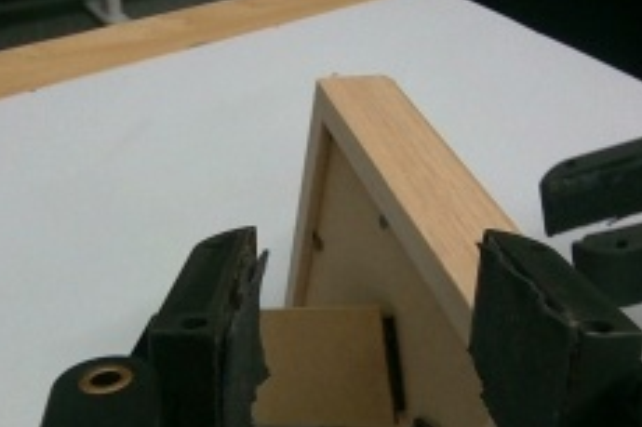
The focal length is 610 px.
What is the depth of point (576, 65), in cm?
50.9
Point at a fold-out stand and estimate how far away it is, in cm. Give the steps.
Position in the image: (322, 369)
Endpoints: (325, 305), (325, 425)
Apparent size = 425 - 305 = 120 px
Actual size ~ 3.7 cm
Distance from the camera = focal length * actual size / apparent size = 610 * 3.7 / 120 = 18.8 cm
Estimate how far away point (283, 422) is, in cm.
19.2
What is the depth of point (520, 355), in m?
0.083
